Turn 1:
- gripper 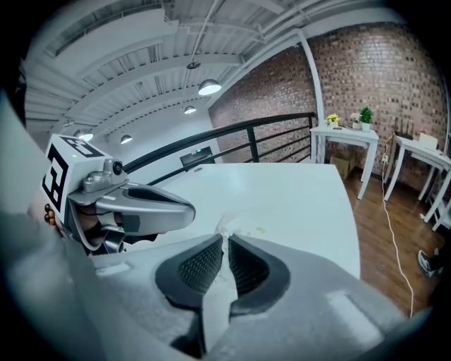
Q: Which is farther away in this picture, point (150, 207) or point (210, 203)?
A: Point (210, 203).
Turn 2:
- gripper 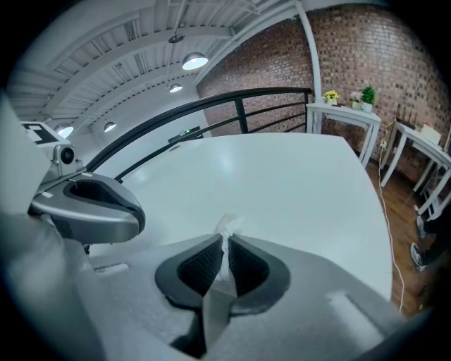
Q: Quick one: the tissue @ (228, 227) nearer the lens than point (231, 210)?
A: Yes.
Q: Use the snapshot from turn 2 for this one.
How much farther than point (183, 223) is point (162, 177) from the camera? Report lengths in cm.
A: 14.5 cm.
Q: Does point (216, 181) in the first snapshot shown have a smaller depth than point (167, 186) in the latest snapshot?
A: No.
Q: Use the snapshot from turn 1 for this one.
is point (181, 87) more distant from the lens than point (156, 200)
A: Yes.
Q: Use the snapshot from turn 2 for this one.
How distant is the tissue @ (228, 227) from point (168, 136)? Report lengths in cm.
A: 566.1 cm.
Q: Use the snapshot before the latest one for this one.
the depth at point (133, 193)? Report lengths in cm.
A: 12.8 cm.
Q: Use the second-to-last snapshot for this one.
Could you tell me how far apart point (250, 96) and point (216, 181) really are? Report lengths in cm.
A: 318.3 cm.
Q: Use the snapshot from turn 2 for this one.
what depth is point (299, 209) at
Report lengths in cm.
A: 12.0 cm.
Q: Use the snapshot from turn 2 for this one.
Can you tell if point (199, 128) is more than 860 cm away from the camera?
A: No.
